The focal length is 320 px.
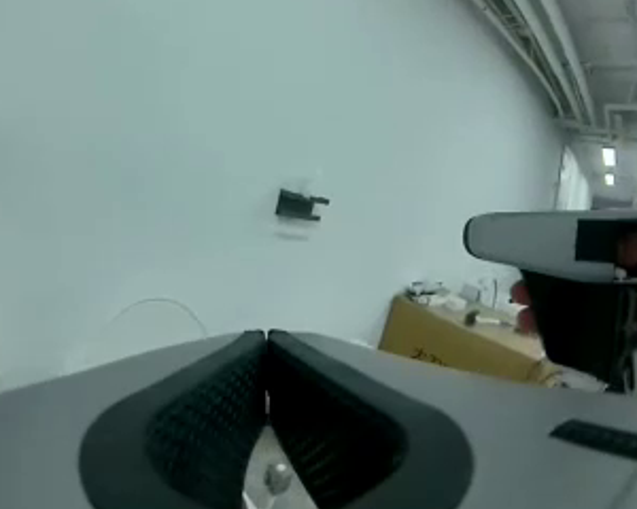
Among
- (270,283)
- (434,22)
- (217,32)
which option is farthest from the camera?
(434,22)

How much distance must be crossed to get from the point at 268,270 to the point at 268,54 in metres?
0.79

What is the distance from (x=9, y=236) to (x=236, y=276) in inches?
29.02

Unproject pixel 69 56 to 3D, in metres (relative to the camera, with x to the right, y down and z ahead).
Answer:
(-0.644, -0.489, 0.566)

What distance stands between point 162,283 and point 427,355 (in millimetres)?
1314

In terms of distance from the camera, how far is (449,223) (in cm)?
201.7

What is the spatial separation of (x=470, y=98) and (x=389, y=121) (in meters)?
0.86

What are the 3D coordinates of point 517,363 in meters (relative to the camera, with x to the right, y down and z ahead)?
(0.860, 0.502, 1.353)

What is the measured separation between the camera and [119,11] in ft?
1.96

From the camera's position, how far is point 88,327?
2.814 ft

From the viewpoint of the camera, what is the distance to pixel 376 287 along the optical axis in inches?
67.15

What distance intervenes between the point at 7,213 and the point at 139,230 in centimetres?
37.8

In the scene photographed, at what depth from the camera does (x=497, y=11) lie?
1.74 meters

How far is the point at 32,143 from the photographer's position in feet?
1.95

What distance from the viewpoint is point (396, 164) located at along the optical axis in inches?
59.57

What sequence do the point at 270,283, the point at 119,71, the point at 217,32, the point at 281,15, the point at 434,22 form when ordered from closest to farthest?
the point at 119,71, the point at 217,32, the point at 281,15, the point at 270,283, the point at 434,22

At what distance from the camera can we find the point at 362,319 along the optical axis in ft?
5.60

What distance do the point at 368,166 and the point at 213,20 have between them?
88.7 centimetres

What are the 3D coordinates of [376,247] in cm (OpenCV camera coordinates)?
(28.5, -3.2, 160.3)

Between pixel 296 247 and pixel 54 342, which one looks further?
pixel 296 247

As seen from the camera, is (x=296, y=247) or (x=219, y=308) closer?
(x=219, y=308)

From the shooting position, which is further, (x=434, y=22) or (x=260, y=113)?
(x=434, y=22)

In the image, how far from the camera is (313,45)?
3.351ft
